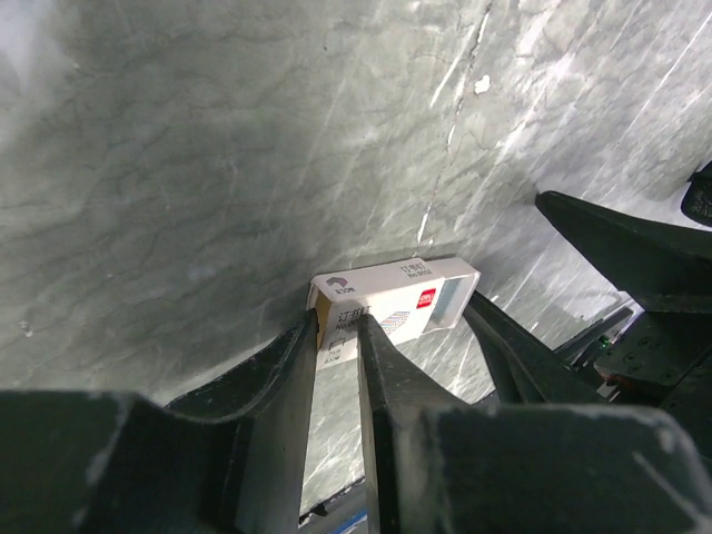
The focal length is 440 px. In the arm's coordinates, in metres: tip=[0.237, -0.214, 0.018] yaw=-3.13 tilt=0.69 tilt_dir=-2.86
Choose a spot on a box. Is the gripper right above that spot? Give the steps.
Box: pixel (414, 295)
Where the gripper would land: (337, 321)
Gap right in the picture ≈ 0.031 m
Gap up in the picture ≈ 0.000 m
Picture right, in the arm's axes = (cos(yaw), sin(yaw)) = (cos(-3.13), sin(-3.13)) = (-1.000, -0.012)
Picture up, in the arm's axes = (-sin(yaw), cos(yaw)) = (0.012, -1.000)
Move = gap right * picture right + gap up * picture up = 0.031 * (-1.000, -0.012) + 0.000 * (0.012, -1.000) = (-0.031, 0.000) m
New position = tip + move = (0.237, -0.214) + (-0.031, 0.000) = (0.206, -0.214) m
Length of the move = sqrt((-0.031)^2 + 0.000^2) = 0.031 m
Lined up (within 0.02 m)? 0.031 >= 0.02, so no
